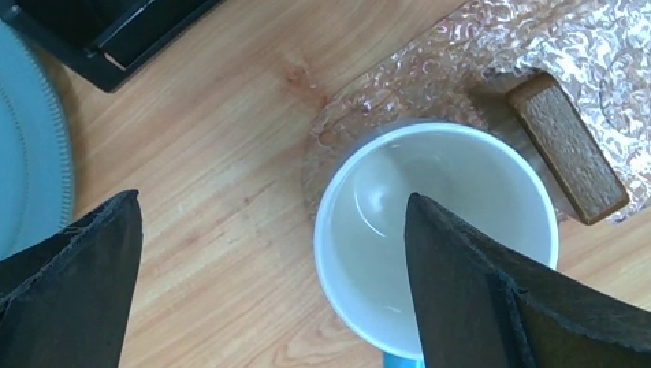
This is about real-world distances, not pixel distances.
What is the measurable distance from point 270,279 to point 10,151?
0.157 meters

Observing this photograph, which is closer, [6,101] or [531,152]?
[531,152]

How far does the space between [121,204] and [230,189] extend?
18.6 centimetres

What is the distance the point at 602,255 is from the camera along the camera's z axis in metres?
0.316

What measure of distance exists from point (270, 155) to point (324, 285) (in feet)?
0.388

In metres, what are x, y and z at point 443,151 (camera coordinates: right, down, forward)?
(0.047, -0.014, 0.243)

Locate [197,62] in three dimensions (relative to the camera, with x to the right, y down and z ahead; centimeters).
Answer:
(-6.8, -6.4, 30.3)

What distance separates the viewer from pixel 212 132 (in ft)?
1.016

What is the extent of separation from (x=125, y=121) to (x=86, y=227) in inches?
8.36

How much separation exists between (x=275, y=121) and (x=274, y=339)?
0.394 ft

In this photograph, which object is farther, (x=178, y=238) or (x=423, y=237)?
(x=178, y=238)

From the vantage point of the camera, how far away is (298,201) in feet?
1.035

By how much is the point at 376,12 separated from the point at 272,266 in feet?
0.472

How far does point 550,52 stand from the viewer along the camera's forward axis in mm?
296

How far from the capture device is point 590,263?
1.041 ft

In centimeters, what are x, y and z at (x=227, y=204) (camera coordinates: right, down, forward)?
(-5.3, 1.1, 31.7)

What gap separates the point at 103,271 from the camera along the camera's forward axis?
113 millimetres

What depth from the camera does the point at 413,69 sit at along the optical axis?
0.300 meters

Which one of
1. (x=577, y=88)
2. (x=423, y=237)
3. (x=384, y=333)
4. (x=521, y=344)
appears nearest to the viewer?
(x=521, y=344)

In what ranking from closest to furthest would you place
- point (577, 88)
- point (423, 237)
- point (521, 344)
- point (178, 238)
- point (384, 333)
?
point (521, 344)
point (423, 237)
point (384, 333)
point (577, 88)
point (178, 238)

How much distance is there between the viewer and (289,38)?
0.984ft

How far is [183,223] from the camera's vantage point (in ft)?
1.048

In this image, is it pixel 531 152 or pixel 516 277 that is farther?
pixel 531 152
